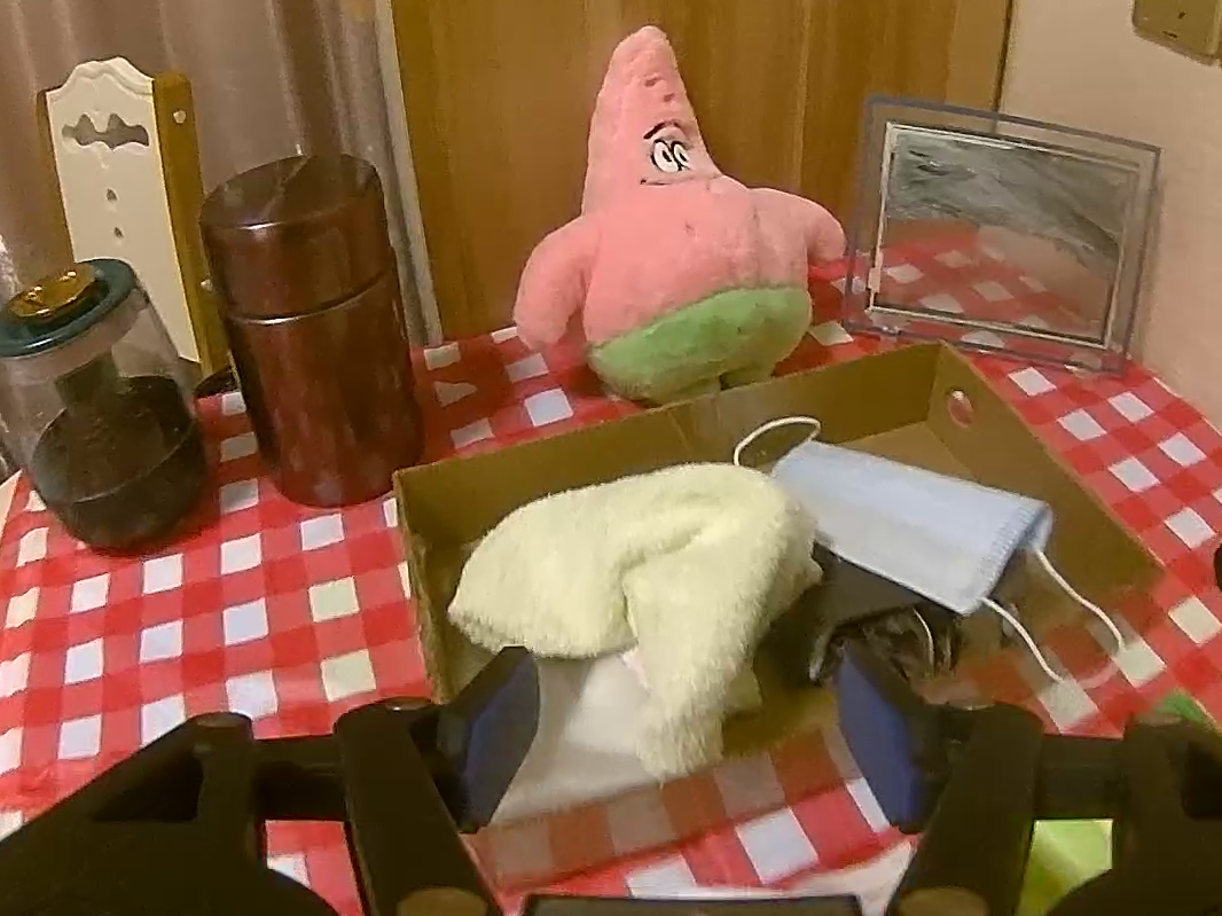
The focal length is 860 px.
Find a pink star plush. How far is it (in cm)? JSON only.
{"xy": [674, 236], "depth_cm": 50.0}
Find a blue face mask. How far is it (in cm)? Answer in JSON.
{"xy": [923, 522], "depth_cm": 39.3}
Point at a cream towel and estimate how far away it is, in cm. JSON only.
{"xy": [647, 568], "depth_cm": 35.7}
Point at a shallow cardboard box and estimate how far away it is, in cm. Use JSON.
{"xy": [1047, 466], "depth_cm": 44.0}
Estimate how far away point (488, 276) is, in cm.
62.0
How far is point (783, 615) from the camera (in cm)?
40.6
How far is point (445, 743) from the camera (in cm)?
10.0
